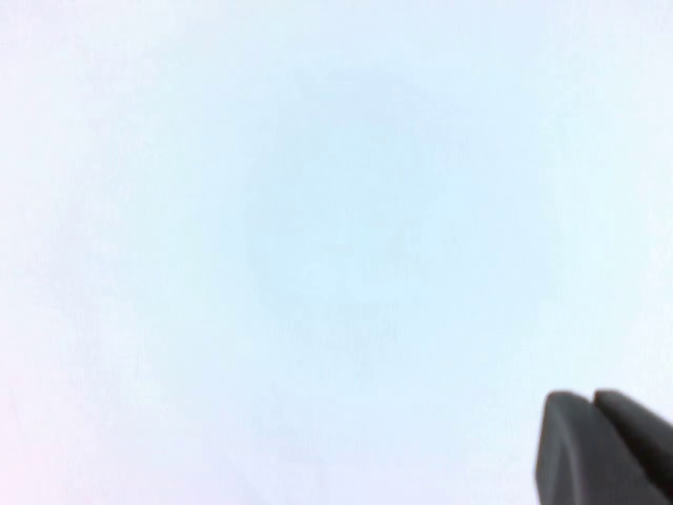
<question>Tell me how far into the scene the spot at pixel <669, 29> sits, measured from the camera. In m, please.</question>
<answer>0.331</answer>
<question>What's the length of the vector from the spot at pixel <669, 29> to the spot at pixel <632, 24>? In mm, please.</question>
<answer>19</answer>
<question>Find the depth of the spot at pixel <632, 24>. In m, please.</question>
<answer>0.331</answer>
